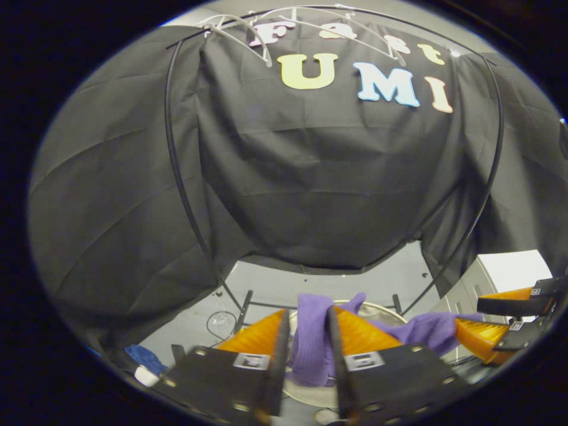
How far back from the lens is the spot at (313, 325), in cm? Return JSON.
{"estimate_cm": 10.9}
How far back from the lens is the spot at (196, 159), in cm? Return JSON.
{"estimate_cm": 96.8}
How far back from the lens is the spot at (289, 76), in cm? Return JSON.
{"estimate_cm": 74.2}
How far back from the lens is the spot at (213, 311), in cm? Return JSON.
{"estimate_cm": 117.5}
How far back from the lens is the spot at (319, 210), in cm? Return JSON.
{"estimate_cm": 102.6}
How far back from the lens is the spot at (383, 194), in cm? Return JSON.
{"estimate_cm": 92.1}
